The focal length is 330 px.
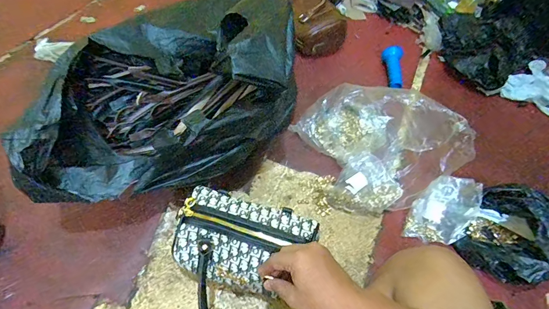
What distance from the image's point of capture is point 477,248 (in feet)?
2.012

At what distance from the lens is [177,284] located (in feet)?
1.856

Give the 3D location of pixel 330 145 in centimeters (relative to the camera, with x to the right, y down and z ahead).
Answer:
(12.9, -2.1, 75.3)

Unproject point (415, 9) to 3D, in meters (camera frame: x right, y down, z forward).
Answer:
(0.489, -0.503, 1.132)

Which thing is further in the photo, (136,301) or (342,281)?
(136,301)

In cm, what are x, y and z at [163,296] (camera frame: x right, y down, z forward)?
(-18.8, 24.0, 55.2)

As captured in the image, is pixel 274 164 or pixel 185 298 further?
pixel 274 164

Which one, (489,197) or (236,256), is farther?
(489,197)

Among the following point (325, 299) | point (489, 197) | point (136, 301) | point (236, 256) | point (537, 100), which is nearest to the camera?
point (325, 299)

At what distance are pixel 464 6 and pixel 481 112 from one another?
470mm

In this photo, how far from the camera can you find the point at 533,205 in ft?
1.960

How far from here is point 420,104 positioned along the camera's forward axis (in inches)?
24.05

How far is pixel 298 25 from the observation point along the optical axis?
936 millimetres

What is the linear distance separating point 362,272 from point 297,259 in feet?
0.902

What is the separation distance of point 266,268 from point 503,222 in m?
0.517

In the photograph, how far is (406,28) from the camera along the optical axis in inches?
45.11

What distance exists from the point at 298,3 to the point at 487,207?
0.697 metres

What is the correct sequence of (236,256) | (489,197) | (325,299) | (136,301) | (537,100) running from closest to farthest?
(325,299)
(236,256)
(136,301)
(489,197)
(537,100)

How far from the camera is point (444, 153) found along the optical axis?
649 mm

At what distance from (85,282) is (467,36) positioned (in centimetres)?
115.0

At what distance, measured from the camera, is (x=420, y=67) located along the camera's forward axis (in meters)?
1.029

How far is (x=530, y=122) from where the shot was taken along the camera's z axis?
96.1 cm

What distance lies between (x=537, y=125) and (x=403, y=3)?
1.907 ft
